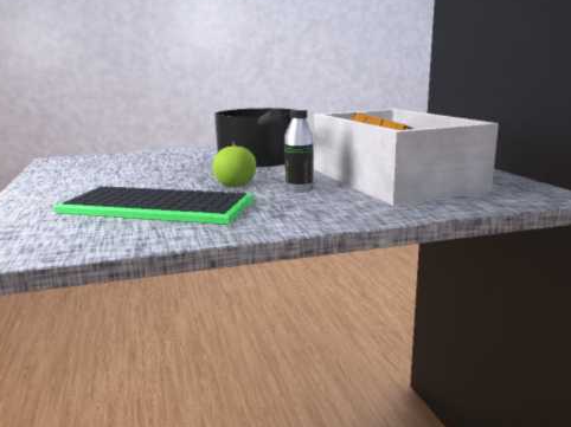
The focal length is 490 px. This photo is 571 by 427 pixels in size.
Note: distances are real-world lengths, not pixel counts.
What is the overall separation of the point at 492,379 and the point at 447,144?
0.887 m

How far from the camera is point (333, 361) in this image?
2014 mm

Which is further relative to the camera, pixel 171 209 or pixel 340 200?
pixel 340 200

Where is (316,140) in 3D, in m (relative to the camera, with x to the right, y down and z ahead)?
(0.066, -0.157, 1.037)

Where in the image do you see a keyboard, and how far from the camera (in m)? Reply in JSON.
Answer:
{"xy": [158, 205], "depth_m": 0.761}

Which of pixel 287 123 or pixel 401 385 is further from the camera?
pixel 401 385

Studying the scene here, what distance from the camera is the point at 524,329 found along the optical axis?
1.275 m

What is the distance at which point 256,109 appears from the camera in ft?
4.096

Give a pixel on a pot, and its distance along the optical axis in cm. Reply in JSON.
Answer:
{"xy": [255, 133], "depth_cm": 107.2}

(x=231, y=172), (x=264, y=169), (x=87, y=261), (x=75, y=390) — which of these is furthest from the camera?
(x=75, y=390)

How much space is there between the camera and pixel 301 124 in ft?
2.819

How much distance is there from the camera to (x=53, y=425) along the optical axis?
65.06 inches

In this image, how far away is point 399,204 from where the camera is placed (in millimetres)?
810

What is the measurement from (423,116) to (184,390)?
1.364 metres

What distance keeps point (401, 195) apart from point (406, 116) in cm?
30.8

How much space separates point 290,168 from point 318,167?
7.14 inches

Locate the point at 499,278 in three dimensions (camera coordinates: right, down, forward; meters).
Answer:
(0.565, 0.171, 1.339)

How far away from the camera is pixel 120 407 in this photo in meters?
1.740

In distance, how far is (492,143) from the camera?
0.847 meters

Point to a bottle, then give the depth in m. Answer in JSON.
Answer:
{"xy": [299, 154], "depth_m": 0.866}
